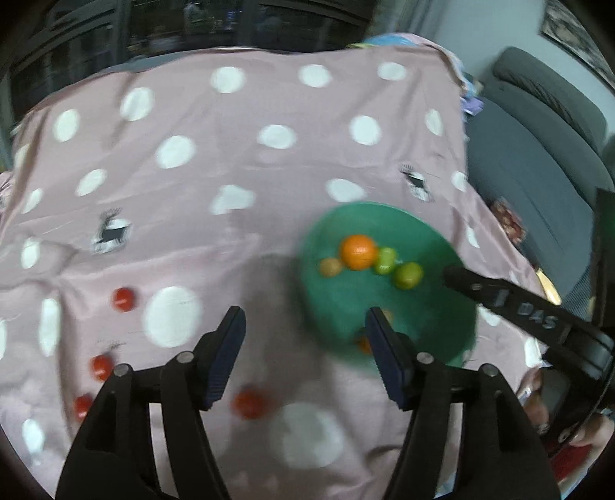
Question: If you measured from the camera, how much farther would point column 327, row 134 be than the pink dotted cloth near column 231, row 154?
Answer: 7.6 centimeters

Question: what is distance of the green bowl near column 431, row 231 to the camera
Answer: 27.7 centimeters

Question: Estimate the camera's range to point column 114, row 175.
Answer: 30.9 centimeters

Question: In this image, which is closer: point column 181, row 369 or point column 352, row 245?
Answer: point column 181, row 369

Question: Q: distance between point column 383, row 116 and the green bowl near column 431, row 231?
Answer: 33.4 centimeters

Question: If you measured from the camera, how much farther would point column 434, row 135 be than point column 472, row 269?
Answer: 9.2 centimeters

